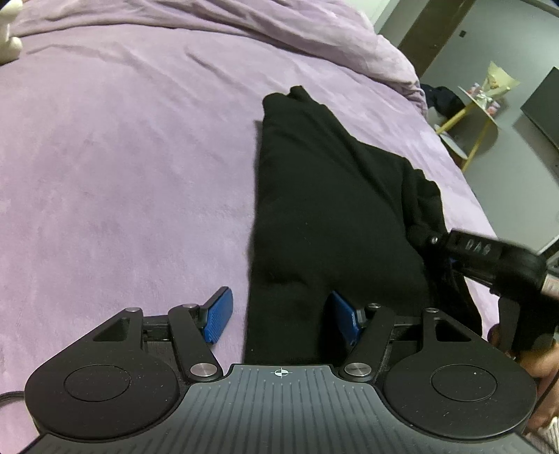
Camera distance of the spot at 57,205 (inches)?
5.8
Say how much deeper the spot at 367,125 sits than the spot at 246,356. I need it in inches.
11.5
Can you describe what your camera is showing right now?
A folded black piece of fabric lies on a pale purple-grey cloth-covered surface, with my black gripper fingers in the foreground.
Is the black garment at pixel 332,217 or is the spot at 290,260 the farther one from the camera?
black garment at pixel 332,217
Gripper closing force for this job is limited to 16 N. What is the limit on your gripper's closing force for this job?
The closing force is limited to 16 N.
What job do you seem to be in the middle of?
Folding a garment
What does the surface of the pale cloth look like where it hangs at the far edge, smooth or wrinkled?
It looks wrinkled, with soft creases along the edge.
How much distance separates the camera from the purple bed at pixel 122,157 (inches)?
7.8
